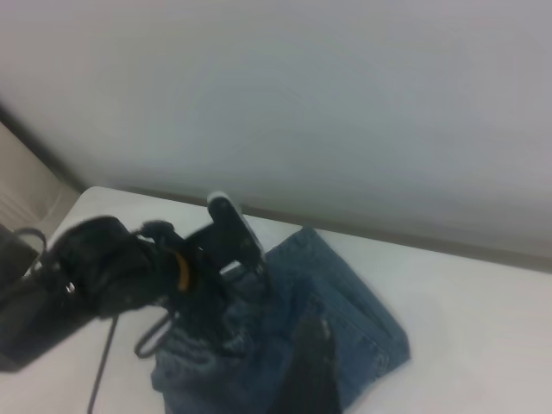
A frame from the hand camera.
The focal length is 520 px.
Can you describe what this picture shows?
A dark robotic gripper with a cable reaches over a piece of blue fabric lying on a white surface in front of a plain pale wall.
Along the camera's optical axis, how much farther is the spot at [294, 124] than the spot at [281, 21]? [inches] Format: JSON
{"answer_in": 5.4}
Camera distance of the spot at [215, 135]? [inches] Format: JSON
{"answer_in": 29.4}
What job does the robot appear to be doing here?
Handling or folding a garment
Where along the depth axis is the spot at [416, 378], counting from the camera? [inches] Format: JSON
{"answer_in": 23.1}
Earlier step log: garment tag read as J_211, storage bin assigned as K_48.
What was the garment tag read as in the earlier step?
The garment tag was read as J_211.
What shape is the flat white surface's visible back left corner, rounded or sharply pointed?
The back left corner of the white surface is rounded.
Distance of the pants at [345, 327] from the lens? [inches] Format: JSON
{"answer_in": 24.9}
